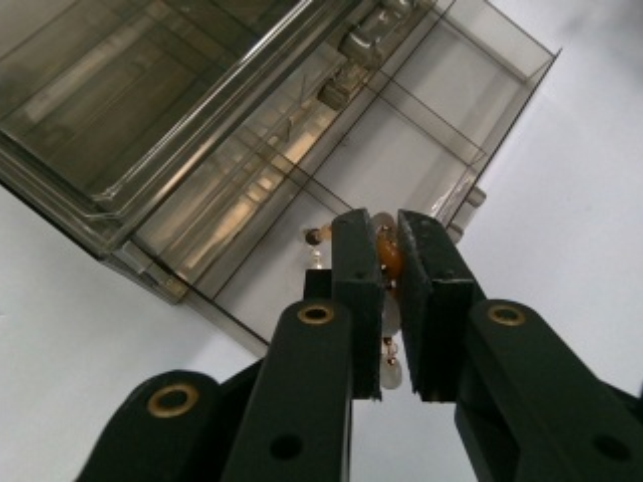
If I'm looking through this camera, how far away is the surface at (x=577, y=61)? about 0.276 m
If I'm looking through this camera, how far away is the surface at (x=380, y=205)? about 0.225 m
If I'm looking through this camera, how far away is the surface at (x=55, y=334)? about 0.189 m
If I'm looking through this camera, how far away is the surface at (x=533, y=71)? about 0.264 m
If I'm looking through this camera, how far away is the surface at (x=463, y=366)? about 0.080 m
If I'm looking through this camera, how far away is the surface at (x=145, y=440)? about 0.053 m
